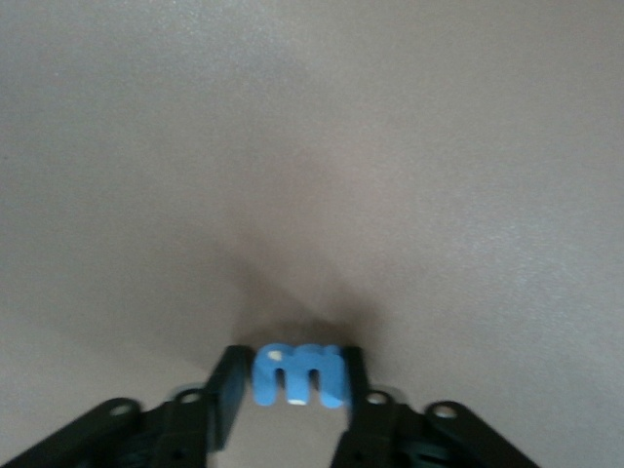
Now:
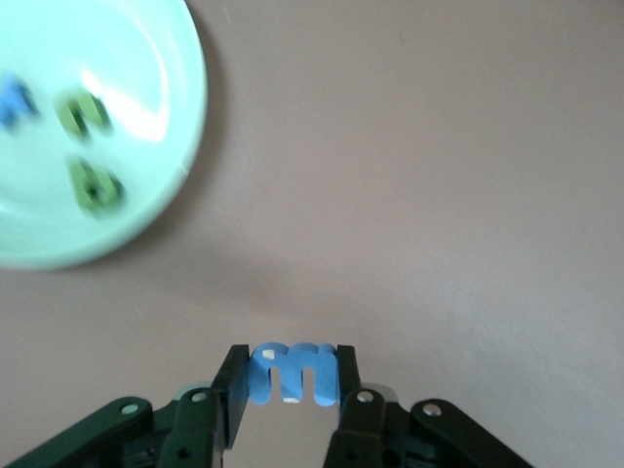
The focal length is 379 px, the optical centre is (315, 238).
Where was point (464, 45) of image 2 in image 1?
out of view
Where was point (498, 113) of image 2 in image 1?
out of view
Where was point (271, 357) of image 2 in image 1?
moved
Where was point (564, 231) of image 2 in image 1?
out of view
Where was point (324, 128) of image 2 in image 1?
out of view
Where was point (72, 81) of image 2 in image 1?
out of view
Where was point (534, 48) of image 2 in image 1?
out of view
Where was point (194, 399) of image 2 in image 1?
on the gripper
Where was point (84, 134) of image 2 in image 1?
out of view
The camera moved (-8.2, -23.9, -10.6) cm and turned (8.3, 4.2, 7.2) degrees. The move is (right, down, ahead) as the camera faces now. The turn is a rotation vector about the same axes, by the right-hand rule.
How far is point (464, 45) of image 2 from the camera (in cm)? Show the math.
In image 1: out of view, so can't triangulate
Estimated depth ≈ 23.7 cm
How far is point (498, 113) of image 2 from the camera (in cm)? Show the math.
In image 1: out of view, so can't triangulate
Estimated depth ≈ 23.8 cm
